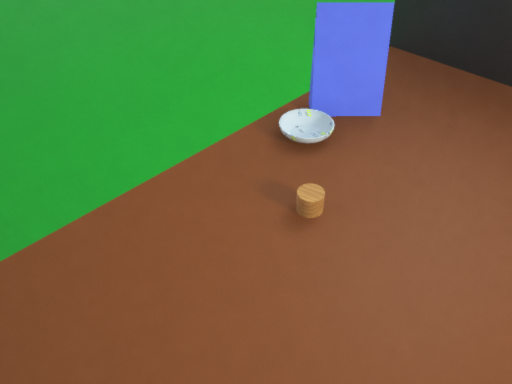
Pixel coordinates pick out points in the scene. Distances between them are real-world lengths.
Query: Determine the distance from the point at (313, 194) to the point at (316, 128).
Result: 21.8 cm
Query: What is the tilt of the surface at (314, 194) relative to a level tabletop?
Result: 0 degrees
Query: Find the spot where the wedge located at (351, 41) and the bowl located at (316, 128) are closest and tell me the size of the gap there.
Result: 2.0 cm
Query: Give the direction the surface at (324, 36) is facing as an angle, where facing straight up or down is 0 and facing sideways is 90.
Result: 76 degrees
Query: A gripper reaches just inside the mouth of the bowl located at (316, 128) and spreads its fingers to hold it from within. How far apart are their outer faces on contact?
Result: 9.5 cm
